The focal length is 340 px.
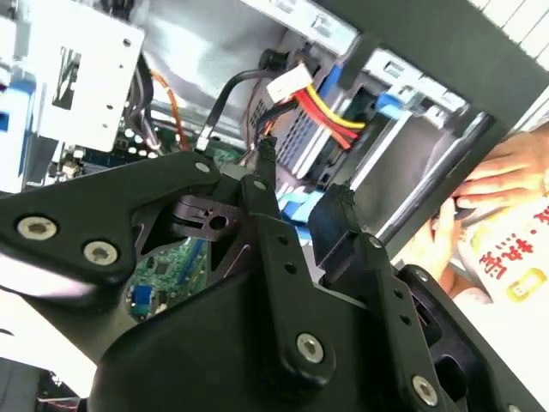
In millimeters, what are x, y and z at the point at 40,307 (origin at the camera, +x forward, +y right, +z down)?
(61, -42, 19)

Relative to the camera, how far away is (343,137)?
0.206 m

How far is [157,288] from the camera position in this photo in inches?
17.83

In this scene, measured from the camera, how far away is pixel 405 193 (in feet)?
0.894

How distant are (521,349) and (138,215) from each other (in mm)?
810

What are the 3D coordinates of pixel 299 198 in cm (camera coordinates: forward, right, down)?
(23.2, 1.8, -0.4)

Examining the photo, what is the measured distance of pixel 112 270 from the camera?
63 millimetres

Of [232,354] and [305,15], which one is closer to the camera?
[232,354]

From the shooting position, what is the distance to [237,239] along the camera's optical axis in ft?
0.336

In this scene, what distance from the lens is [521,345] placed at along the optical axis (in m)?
0.645

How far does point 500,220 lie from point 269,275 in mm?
733

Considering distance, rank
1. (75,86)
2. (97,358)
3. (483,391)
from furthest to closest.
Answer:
1. (75,86)
2. (483,391)
3. (97,358)

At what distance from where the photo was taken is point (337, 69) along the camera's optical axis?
22.3 centimetres

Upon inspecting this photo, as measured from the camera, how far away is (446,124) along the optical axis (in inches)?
8.53

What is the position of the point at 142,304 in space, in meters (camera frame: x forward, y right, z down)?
(0.435, -0.167, 0.128)

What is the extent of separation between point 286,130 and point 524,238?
602mm

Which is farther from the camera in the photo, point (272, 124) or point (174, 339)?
point (272, 124)

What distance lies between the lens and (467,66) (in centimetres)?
18.1

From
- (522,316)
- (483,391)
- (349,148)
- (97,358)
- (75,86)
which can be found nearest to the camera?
(97,358)

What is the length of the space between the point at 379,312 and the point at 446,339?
30 millimetres

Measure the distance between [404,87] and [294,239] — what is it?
14.4 cm

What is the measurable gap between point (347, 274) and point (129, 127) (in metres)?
0.204

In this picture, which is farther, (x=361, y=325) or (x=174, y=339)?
(x=361, y=325)
